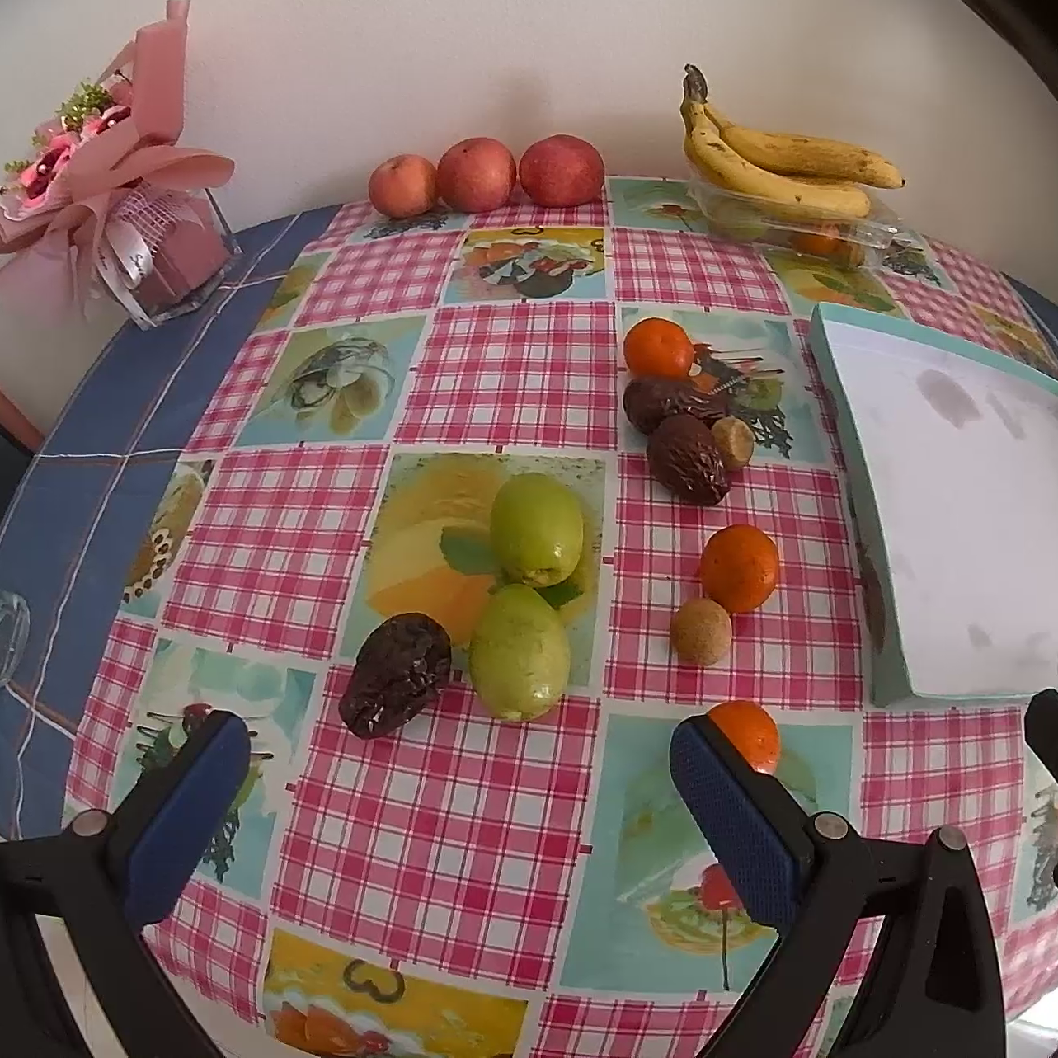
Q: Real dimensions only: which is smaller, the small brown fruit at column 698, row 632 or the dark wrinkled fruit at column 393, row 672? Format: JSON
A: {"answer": "small brown fruit"}
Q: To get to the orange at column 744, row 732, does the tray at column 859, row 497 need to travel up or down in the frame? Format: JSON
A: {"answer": "down"}
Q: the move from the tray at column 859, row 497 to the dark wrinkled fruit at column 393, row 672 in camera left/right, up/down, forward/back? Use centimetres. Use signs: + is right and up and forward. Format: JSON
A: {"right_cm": -22.3, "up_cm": -7.5, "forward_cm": 0.6}
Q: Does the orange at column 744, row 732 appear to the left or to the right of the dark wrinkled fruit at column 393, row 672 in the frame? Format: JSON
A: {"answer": "right"}
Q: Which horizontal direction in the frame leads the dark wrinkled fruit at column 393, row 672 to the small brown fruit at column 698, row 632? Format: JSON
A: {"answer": "right"}
